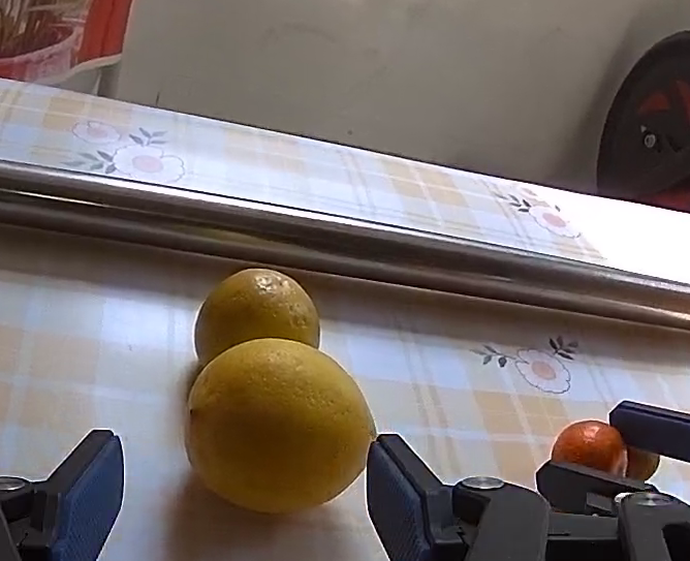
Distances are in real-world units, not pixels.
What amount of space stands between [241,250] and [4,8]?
0.775m

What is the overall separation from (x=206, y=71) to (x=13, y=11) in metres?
0.523

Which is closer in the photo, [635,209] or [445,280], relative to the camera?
[445,280]

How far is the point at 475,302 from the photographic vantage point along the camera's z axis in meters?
0.393

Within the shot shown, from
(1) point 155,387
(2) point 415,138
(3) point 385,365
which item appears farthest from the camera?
(2) point 415,138

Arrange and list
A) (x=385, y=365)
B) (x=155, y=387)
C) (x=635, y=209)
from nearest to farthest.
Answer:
(x=155, y=387) → (x=385, y=365) → (x=635, y=209)

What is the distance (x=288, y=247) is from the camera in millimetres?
351

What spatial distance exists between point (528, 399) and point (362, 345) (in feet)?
0.270

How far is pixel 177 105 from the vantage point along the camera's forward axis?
1454 mm

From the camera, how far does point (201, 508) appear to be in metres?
0.246

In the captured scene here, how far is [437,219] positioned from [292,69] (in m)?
1.077

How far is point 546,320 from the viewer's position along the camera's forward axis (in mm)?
403

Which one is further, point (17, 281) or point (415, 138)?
point (415, 138)

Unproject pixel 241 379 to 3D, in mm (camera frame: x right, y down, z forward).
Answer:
(-31, 30, 229)

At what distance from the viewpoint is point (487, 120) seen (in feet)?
5.266

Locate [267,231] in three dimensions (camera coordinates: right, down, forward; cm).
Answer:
(-3.5, -2.2, 34.6)

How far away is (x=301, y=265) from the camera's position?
0.355 m

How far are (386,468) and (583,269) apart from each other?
0.302 meters

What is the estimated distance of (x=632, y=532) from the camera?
0.291 ft

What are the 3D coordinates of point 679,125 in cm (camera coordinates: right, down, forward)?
(61.9, -27.7, 130.7)

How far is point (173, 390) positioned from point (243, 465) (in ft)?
0.223

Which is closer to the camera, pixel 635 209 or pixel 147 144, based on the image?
pixel 147 144

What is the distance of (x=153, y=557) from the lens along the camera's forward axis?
0.225m
